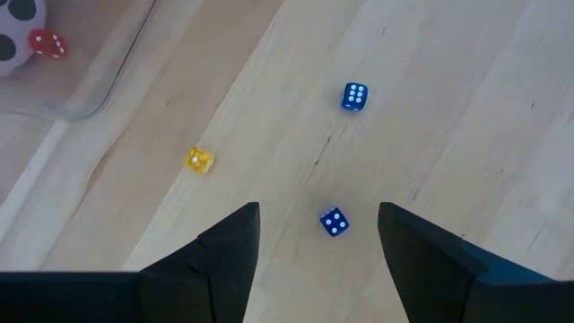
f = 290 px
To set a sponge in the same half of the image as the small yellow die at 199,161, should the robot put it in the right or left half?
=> left
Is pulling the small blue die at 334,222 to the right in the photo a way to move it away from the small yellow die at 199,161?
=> yes
